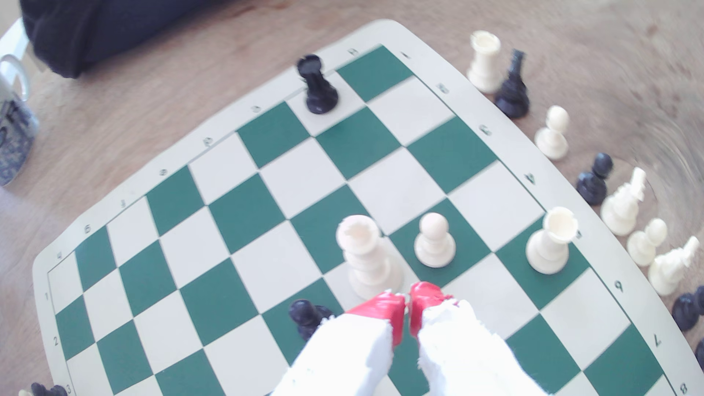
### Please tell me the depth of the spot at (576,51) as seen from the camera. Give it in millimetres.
264 mm.

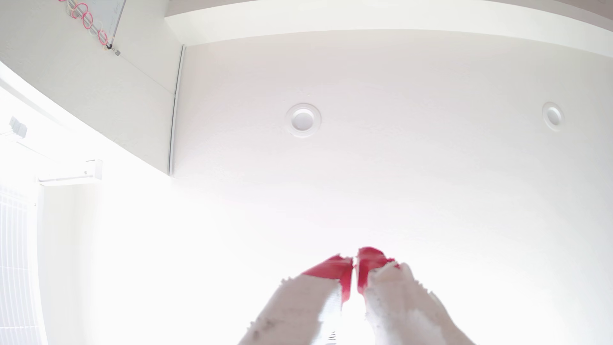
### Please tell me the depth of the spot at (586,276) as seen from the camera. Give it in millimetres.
520 mm.

